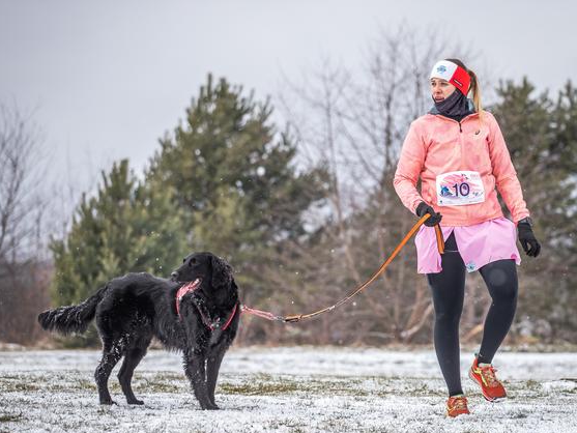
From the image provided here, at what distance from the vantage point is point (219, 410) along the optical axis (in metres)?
5.05

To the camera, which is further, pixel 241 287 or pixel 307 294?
pixel 241 287

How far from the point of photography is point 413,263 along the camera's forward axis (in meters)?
20.6

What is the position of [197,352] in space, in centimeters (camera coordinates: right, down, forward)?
(-63, 94, 549)

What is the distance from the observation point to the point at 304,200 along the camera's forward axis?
2503 cm

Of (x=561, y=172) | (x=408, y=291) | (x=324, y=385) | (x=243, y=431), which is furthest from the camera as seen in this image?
(x=561, y=172)

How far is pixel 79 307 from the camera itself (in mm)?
6172

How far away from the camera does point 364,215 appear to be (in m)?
20.8

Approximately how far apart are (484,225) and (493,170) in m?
0.42

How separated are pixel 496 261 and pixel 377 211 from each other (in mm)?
15985

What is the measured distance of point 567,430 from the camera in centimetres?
404

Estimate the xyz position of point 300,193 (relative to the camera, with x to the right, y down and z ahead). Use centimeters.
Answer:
(41, -77, 2616)

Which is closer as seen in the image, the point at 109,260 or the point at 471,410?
the point at 471,410

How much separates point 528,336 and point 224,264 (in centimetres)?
2245

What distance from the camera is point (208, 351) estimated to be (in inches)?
218

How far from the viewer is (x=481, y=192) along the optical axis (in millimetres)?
4612

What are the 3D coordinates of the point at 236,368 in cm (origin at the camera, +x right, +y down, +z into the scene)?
(-72, 212, 1107)

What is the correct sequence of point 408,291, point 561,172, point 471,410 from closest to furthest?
point 471,410, point 408,291, point 561,172

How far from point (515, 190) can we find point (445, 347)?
1045 millimetres

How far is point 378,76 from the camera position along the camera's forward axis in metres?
20.9

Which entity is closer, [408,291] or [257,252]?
[408,291]

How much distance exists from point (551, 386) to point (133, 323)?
12.1 ft

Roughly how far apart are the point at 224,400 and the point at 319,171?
49.9 ft
